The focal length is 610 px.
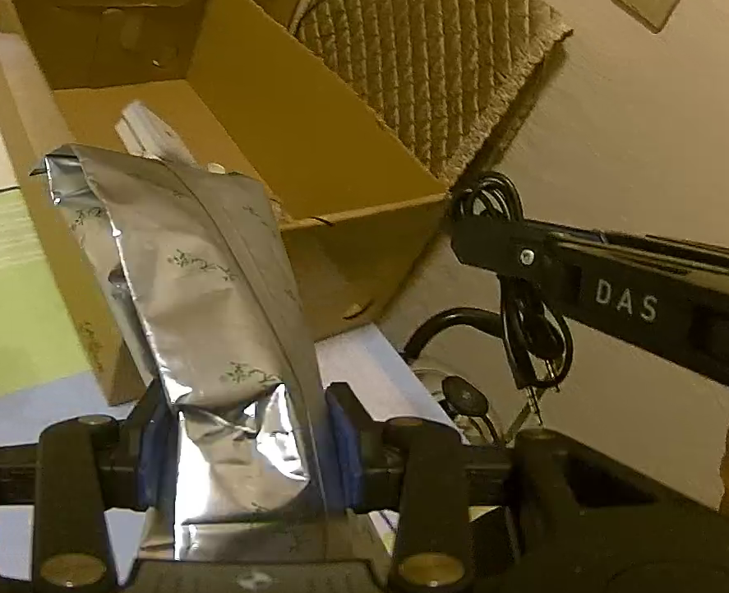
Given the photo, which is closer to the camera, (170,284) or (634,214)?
(170,284)

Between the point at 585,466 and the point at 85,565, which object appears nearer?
the point at 85,565

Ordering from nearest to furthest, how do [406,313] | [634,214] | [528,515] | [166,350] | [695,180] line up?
[528,515] < [166,350] < [695,180] < [634,214] < [406,313]

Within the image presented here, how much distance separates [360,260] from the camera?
372 mm

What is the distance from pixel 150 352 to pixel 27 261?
32.3cm

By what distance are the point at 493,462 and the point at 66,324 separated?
334 millimetres

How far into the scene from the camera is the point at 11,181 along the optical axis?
41.0 centimetres

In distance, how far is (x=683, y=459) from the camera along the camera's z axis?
837 millimetres

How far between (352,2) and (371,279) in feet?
2.212

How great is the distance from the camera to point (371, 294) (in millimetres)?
425

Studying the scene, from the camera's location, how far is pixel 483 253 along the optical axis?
0.224 metres

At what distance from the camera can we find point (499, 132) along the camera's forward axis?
0.851 meters

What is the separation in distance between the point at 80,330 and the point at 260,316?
269mm

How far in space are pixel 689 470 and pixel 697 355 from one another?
87.0 centimetres

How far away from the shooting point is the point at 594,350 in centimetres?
90.1

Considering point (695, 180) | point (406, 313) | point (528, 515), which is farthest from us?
point (406, 313)

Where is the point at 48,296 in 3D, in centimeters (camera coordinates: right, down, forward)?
(-20.6, 0.2, 36.4)

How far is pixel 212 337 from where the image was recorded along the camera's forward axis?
0.117 meters

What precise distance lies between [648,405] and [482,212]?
76.5cm

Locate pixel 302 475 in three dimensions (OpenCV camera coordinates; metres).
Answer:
(-0.011, 0.034, 0.111)

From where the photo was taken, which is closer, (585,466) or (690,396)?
(585,466)

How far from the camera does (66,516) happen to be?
0.067m

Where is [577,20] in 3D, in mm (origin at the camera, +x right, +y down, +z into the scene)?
(305, -362, 743)
